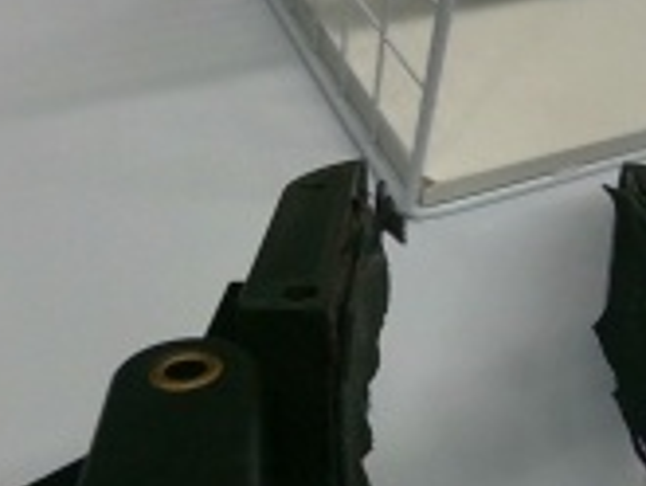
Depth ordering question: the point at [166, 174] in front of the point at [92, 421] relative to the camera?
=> no
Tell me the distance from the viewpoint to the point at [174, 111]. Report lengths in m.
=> 0.283
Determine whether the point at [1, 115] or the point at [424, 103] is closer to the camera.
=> point at [424, 103]
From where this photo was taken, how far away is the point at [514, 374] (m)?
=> 0.220
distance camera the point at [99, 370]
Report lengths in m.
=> 0.218
